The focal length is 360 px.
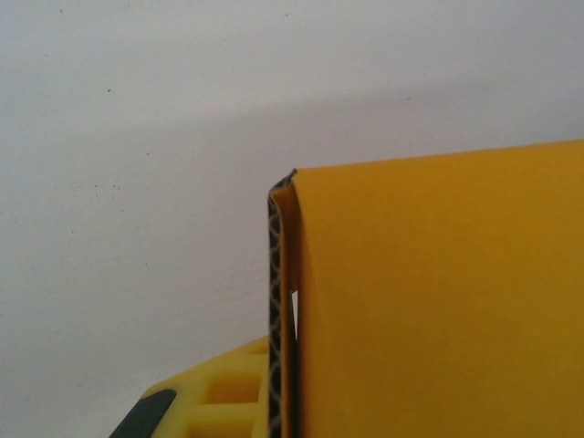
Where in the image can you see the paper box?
(438, 301)

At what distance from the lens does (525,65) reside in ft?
0.934

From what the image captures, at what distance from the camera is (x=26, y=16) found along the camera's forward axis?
23.4 cm

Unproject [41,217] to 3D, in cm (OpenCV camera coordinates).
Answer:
(-13.4, -0.1, 19.2)

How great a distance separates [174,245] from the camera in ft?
0.644

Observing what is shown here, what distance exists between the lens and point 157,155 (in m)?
0.214

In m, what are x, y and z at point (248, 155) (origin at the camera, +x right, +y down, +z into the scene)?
(-0.025, -0.039, 0.222)

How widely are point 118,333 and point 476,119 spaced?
0.268 m

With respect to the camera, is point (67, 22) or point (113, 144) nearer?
point (113, 144)

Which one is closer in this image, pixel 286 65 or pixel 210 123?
pixel 210 123

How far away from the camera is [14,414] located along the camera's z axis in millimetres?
159

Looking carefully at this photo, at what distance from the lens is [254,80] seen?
9.59 inches

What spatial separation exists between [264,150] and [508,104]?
191 millimetres

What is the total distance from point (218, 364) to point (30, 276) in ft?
0.525

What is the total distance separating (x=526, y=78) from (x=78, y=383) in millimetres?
361

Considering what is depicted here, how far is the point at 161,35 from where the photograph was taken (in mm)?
247

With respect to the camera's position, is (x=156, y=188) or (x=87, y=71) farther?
(x=87, y=71)

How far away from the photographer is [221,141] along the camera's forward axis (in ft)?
0.733
